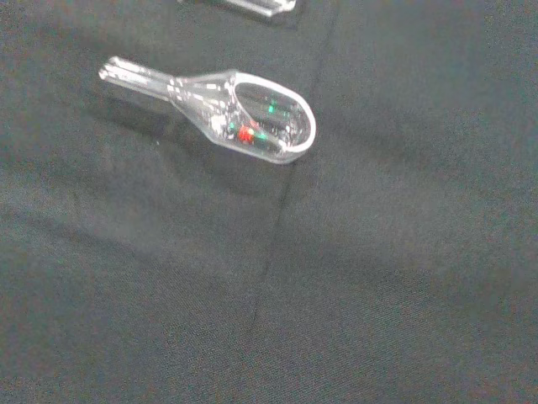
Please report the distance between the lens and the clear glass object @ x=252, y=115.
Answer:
25.5 cm.
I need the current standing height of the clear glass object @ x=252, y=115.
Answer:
3.0 cm.
